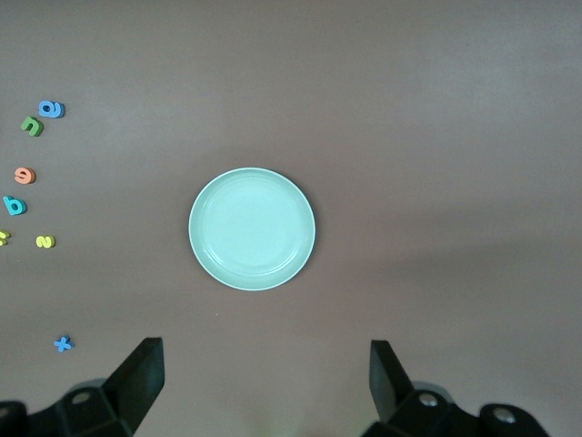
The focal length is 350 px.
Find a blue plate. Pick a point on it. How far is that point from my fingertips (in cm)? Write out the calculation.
Where the fingertips would meet: at (270, 348), depth ≈ 16.4 cm
Blue plate: at (251, 227), depth ≈ 57.5 cm
Forward = object depth - fingertip depth = 57.5 - 16.4 = 41.1 cm
Right of the fingertips ≈ -5.7 cm
Down from the fingertips ≈ -4.8 cm
Straight-line distance = sqrt(forward^2 + right^2 + down^2) = sqrt(41.1^2 + (-5.7)^2 + (-4.8)^2) = 41.8 cm
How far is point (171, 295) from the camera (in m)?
0.605
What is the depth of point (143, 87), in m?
0.538
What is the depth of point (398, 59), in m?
0.528
